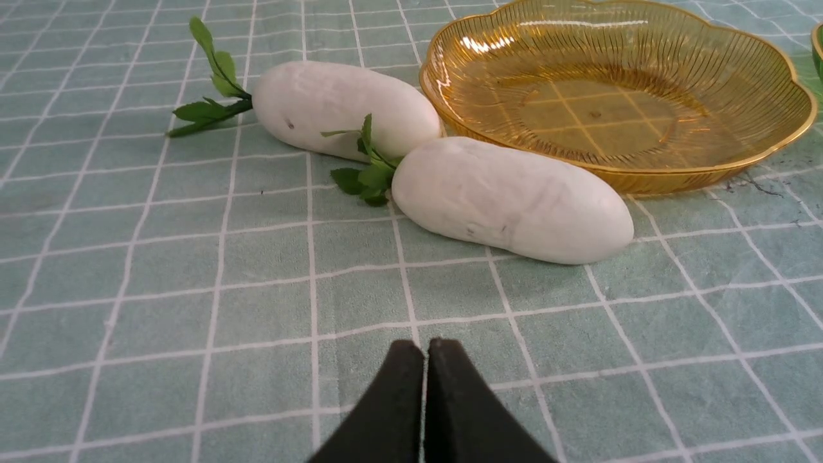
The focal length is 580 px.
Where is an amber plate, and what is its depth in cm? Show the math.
Pixel: (617, 116)
Edge pixels: (444, 27), (783, 147)
Size in the image = sqrt((783 - 444)**2 + (147 - 27)**2) = 360 px
Physical size ~ 24.5 cm
Depth = focal length * physical size / size in the image = 580 * 24.5 / 360 = 39.5 cm
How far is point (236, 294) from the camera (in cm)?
29.5
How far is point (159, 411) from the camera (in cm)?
24.4
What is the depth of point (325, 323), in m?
0.281
